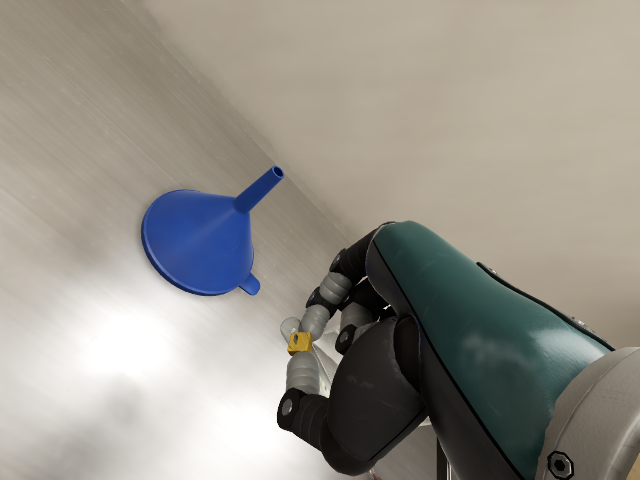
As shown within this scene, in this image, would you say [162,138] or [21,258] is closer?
[21,258]

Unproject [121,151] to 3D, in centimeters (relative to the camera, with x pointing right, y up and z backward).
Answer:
(-18.9, 8.4, -31.7)

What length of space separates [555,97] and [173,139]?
0.442 metres

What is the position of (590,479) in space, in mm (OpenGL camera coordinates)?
(40, -35, -49)

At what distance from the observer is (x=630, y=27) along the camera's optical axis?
1.107ft

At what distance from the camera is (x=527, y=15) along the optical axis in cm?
35.3

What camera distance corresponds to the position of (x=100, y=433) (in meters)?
0.213

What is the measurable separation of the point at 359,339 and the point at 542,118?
1.420ft

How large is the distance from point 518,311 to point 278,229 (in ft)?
1.190

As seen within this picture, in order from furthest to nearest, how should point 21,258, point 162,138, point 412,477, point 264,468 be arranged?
point 412,477, point 162,138, point 264,468, point 21,258

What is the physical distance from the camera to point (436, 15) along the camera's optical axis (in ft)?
1.228

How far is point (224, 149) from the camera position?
1.385 ft

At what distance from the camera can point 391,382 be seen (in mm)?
92

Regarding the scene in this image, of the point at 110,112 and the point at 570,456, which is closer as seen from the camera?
the point at 570,456

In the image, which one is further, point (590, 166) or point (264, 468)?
point (590, 166)

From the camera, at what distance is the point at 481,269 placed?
0.339 feet

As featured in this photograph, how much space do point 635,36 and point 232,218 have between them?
444mm

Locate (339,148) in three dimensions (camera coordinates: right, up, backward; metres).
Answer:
(0.029, 0.137, -0.496)

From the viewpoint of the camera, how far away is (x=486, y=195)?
18.77 inches

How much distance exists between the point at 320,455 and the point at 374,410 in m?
0.273

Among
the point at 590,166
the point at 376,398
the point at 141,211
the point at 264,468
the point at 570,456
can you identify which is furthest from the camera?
the point at 590,166

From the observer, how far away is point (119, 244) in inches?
10.85

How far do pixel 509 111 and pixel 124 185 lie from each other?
0.438m
